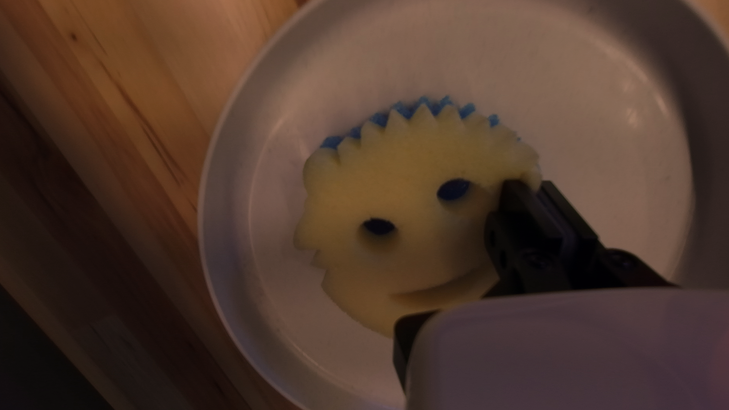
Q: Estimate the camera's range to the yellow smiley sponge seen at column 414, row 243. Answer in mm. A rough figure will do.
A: Approximately 164 millimetres.
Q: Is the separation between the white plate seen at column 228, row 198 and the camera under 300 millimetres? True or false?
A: True.
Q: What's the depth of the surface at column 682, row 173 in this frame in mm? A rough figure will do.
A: I'd estimate 191 millimetres.
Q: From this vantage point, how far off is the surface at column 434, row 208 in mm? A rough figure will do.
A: The camera is 156 millimetres from the surface at column 434, row 208.
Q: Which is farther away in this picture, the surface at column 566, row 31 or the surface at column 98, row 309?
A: It's the surface at column 98, row 309.
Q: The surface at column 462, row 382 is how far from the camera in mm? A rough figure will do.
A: The depth is 66 millimetres.
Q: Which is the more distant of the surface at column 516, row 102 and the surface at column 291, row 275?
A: It's the surface at column 291, row 275.
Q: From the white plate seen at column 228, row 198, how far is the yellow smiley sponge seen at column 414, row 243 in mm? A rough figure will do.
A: Around 91 millimetres, point to point.
